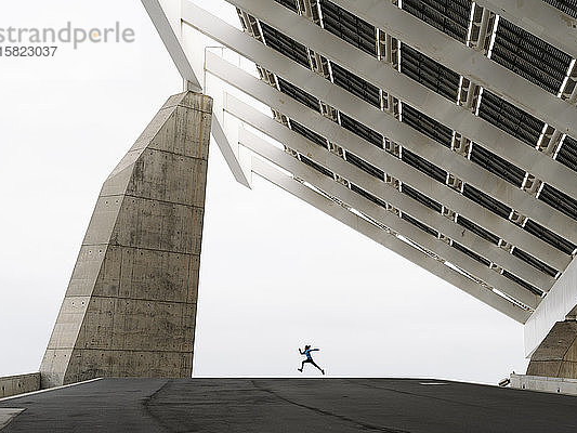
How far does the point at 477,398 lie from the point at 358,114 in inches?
523

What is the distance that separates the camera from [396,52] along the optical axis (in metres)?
21.2

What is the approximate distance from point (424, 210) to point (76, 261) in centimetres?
1460

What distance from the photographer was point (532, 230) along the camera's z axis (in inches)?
1140

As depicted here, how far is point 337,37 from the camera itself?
20719mm

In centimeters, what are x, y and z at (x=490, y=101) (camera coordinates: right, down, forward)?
(491, -280, 2133)

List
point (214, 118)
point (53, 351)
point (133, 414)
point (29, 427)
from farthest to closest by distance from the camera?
point (214, 118) > point (53, 351) > point (133, 414) > point (29, 427)

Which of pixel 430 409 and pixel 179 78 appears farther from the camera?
pixel 179 78

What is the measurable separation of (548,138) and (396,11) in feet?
20.0

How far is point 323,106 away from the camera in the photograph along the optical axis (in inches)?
1083

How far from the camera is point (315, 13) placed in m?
20.9

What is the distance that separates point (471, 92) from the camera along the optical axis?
830 inches

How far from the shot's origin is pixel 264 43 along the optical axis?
2423cm

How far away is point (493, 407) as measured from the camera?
10043 mm

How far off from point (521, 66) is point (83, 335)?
11.8 meters

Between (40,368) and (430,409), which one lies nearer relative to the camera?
(430,409)

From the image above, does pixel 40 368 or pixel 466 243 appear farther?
pixel 466 243

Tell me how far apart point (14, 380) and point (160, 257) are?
18.5ft

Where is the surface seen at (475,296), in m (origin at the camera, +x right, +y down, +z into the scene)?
(8.63, 3.67, 40.53)

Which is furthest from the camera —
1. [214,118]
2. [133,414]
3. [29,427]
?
[214,118]

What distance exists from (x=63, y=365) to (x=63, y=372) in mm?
184

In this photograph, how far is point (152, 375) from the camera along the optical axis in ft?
72.4

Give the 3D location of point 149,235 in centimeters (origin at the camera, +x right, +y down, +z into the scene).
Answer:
(-350, 48, 2234)
